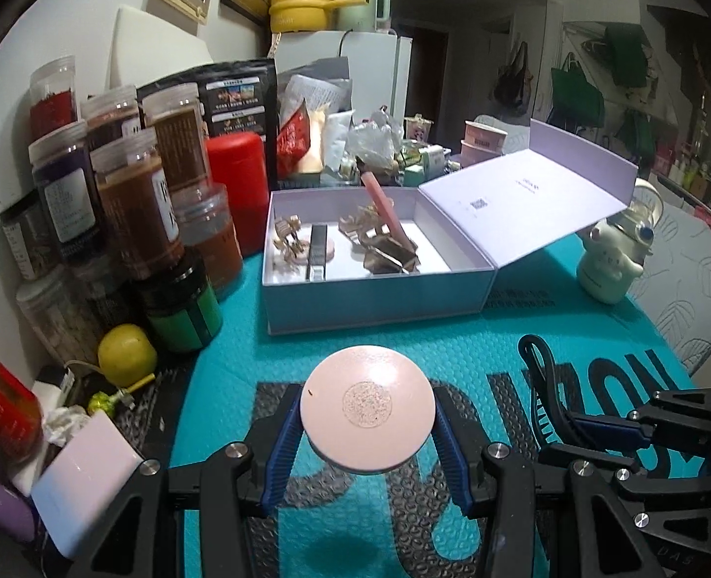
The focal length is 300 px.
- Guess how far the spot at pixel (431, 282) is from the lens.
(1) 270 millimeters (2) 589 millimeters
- (1)
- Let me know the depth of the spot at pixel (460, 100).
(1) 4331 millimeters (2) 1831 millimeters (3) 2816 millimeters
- (3)
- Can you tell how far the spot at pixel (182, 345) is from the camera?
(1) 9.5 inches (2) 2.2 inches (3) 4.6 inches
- (1)
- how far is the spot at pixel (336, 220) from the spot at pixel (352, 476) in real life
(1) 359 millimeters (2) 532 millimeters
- (1)
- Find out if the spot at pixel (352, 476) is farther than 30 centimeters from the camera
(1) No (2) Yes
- (1)
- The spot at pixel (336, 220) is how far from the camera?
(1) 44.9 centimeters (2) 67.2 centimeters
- (1)
